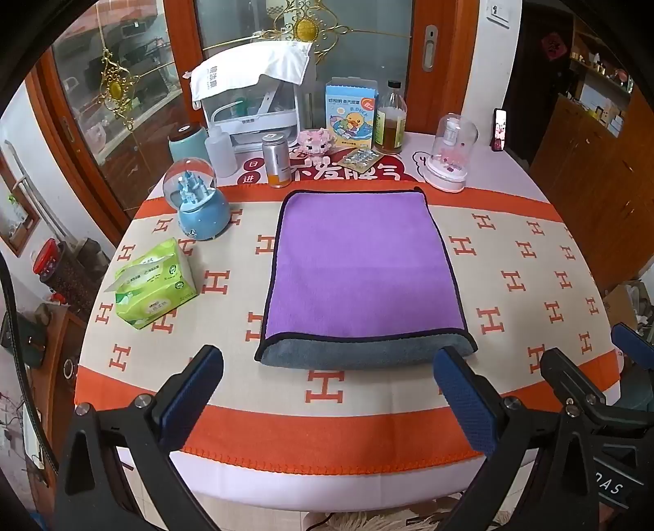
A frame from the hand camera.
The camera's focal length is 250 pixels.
nearer of the surface at (512,324) and the surface at (277,480)	the surface at (277,480)
the surface at (512,324) to the surface at (341,488) dist	35.4 cm
the surface at (422,475) camera range	22.3 cm
